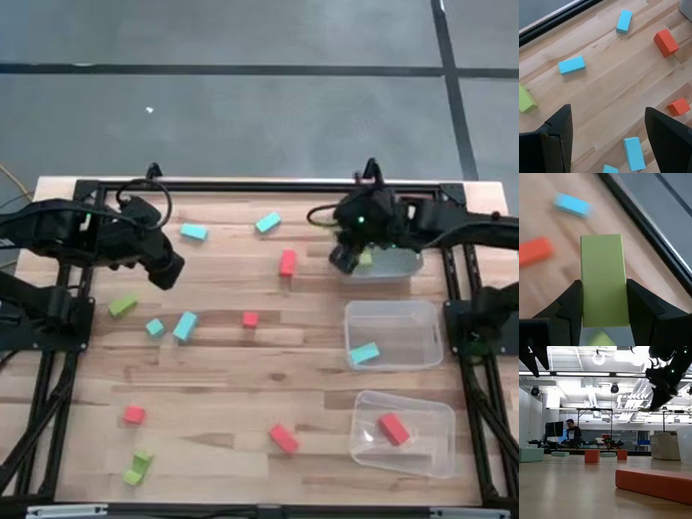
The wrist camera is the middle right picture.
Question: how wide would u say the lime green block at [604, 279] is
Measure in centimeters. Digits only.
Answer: 2.8

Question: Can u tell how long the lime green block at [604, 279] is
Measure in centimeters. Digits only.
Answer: 5.9

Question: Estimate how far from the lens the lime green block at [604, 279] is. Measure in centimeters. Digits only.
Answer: 10.0

